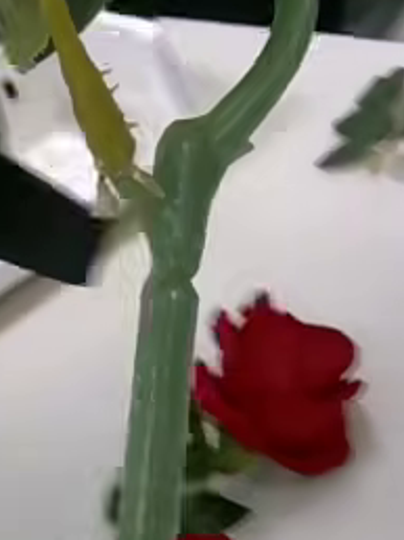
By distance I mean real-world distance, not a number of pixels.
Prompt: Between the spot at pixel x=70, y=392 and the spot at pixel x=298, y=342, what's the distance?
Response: Around 19.1 centimetres

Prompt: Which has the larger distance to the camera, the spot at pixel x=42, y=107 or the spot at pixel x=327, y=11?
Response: The spot at pixel x=327, y=11

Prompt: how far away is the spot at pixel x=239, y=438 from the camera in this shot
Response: Around 36.8 centimetres

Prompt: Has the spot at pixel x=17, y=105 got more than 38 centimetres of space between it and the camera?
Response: Yes

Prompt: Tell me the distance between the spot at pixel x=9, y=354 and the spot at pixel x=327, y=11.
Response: Around 108.5 centimetres

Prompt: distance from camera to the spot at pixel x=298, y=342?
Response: Around 38.3 centimetres

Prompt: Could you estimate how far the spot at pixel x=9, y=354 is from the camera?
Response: Around 58.2 centimetres

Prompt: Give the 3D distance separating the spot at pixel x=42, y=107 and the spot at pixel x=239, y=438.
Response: Around 56.5 centimetres

